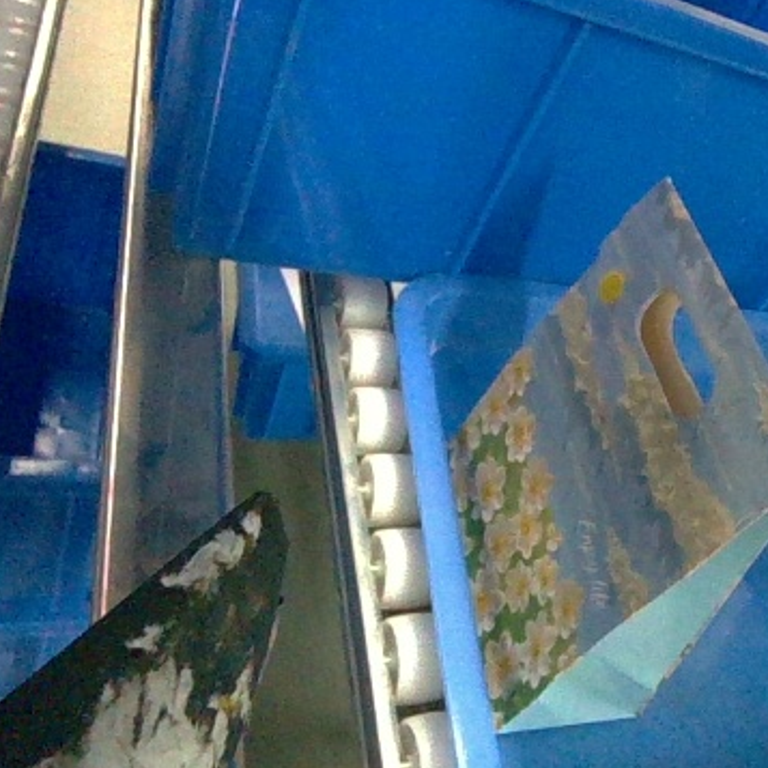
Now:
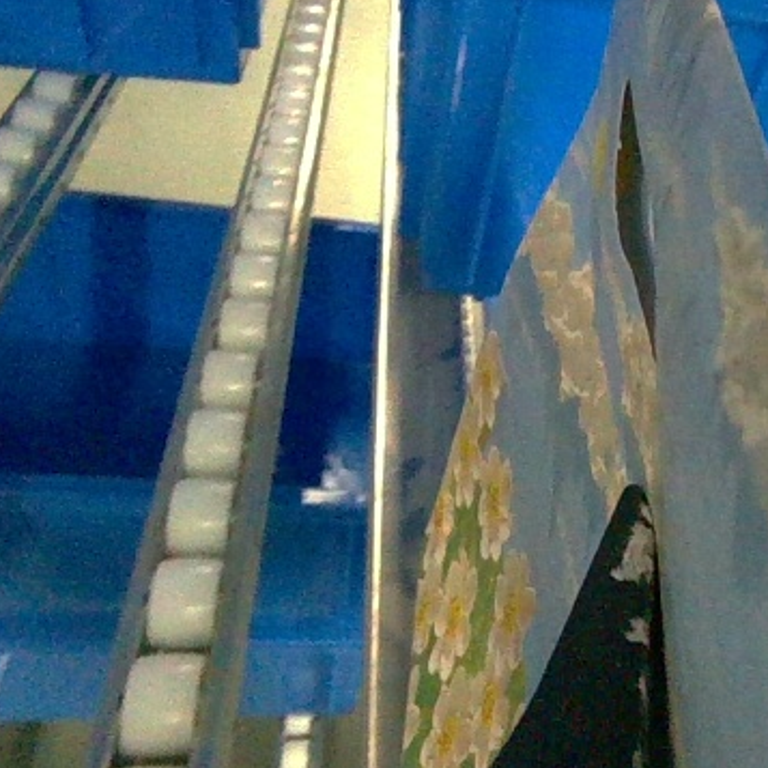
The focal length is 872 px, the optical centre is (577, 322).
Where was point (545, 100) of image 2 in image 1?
[331, 60]
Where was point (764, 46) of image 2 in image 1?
[564, 32]
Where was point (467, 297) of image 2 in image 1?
[227, 263]
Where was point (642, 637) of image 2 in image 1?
on the gripper
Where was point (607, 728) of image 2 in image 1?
on the gripper
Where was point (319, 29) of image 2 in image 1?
out of view
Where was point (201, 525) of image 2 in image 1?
out of view
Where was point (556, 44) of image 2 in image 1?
[347, 2]
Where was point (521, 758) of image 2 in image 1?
on the gripper
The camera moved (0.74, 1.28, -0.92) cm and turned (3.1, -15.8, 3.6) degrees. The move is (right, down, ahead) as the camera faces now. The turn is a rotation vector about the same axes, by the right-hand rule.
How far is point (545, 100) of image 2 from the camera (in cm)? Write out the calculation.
Match in image 1: (331, 60)
Lens distortion: small
With the camera's turn undone = (331, 60) rotated by (-3.1, 15.8, -3.6) degrees = (566, 128)
Disparity in y = 128 - 100 = 28 px
Pixels from centre = 128 - 322 = -194 px
Depth = (focal length · move down - pixels from centre · move ahead) / disparity = (872 · 1.28 - (-194) · (-0.92)) / 28 = (1116.16 - 178.48) / 28 = 937.68 / 28 = 33.5 cm
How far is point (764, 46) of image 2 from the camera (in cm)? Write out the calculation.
Match in image 1: (564, 32)
Lens distortion: small
With the camera's turn undone = (564, 32) rotated by (-3.1, 15.8, -3.6) degrees = (790, 69)
Disparity in x = 790 - 764 = 26 px
Pixels from centre = 790 - 577 = 213 px
Depth = (focal length · move right - pixels from centre · move ahead) / disparity = (872 · 0.74 - 213 · (-0.92)) / 26 = (645.28 - (-195.96)) / 26 = 841.24 / 26 = 32.4 cm
